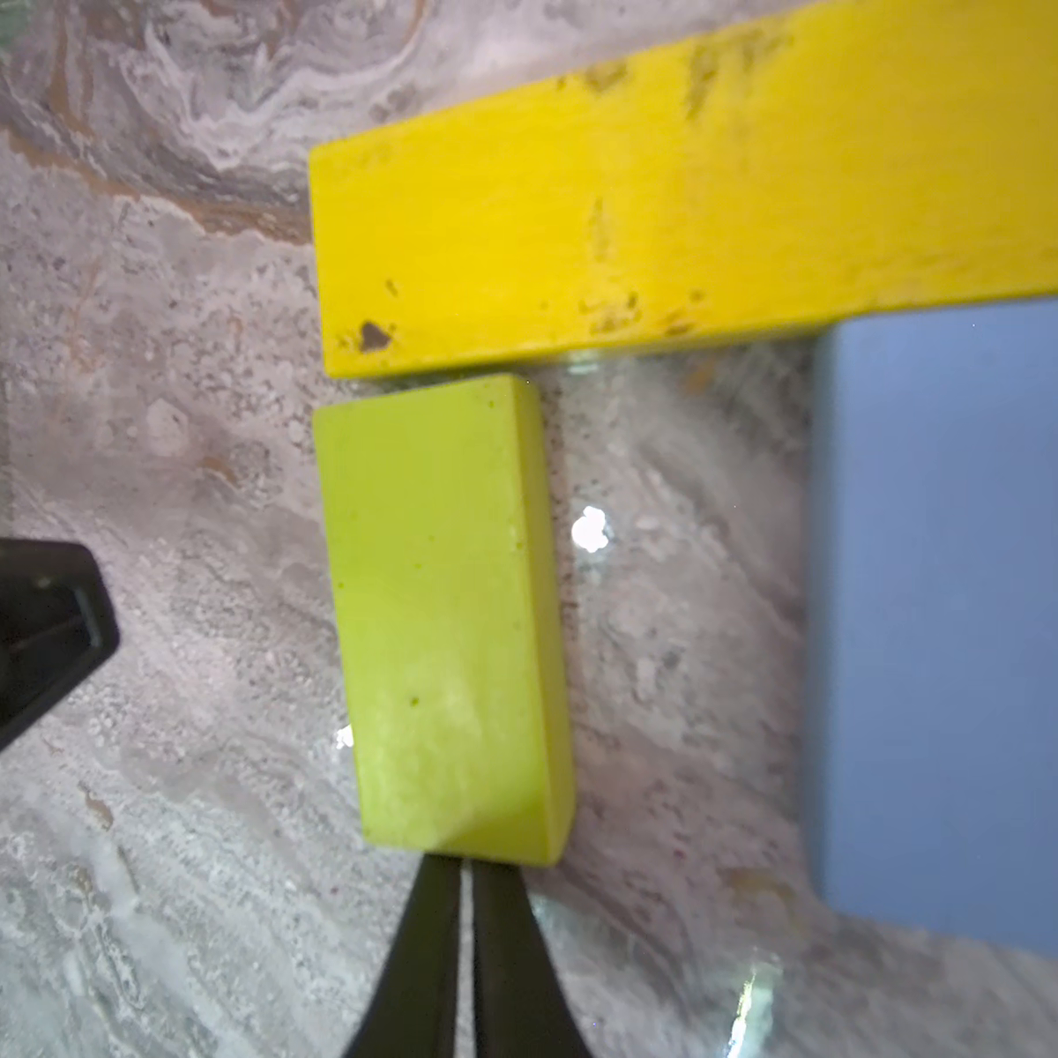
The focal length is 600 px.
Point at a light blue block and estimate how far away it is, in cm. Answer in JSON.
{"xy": [1009, 428], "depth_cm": 5.6}
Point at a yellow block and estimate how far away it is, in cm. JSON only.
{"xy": [809, 167], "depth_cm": 5.9}
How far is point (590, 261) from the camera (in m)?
0.07
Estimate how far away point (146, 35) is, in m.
0.10
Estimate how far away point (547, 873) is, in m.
0.10
